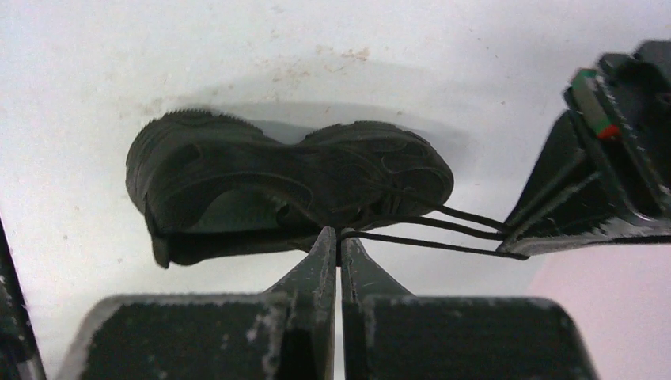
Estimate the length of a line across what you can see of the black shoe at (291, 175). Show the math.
Physical size: about 26.0 cm
Edge pixels: (130, 194), (442, 159)
Apparent size = sqrt((442 - 130)^2 + (194 - 159)^2) = 314 px
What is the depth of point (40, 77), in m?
0.219
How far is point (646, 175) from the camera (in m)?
0.099
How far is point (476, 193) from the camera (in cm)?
44.5
